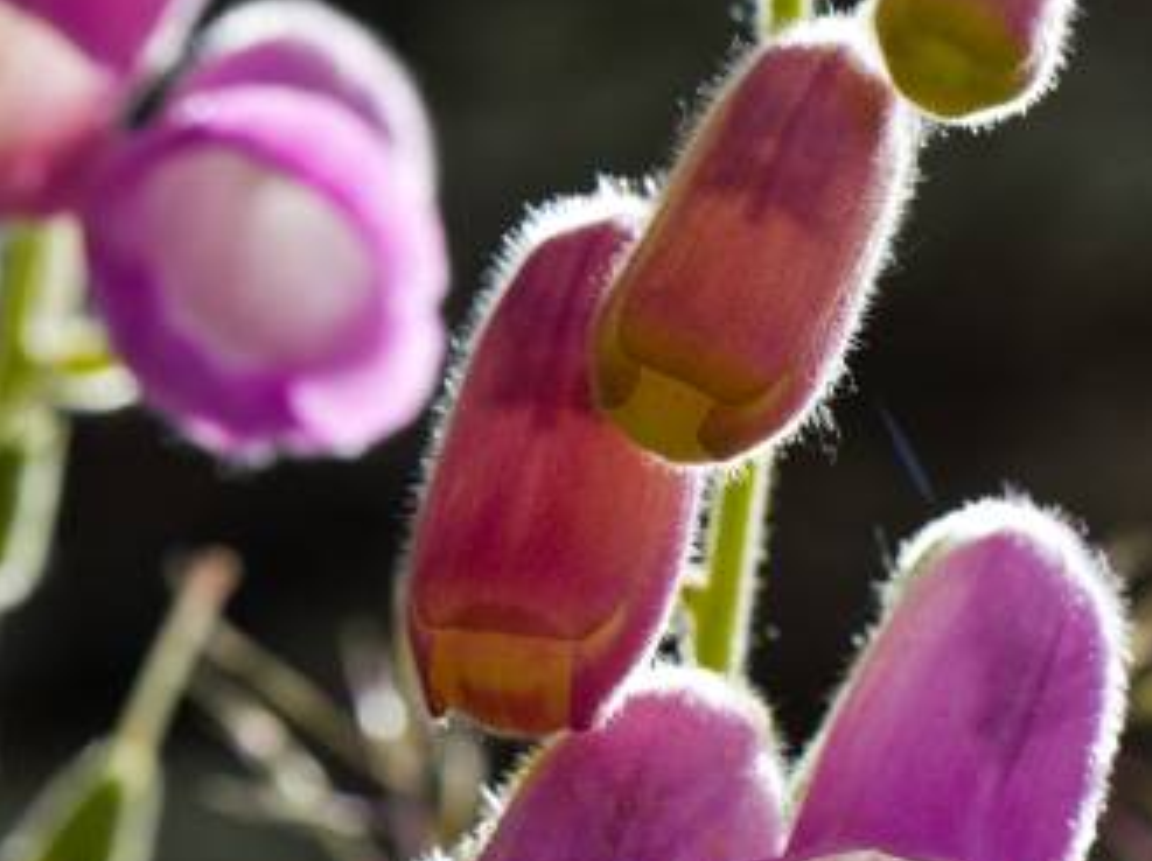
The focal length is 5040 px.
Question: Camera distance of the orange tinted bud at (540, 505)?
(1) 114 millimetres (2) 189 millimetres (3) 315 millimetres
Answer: (3) 315 millimetres

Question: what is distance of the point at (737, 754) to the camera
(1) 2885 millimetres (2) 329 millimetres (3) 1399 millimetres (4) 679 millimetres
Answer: (2) 329 millimetres

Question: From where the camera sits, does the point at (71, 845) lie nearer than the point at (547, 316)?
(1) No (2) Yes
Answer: (1) No

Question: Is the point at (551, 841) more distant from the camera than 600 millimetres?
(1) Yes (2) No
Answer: (2) No

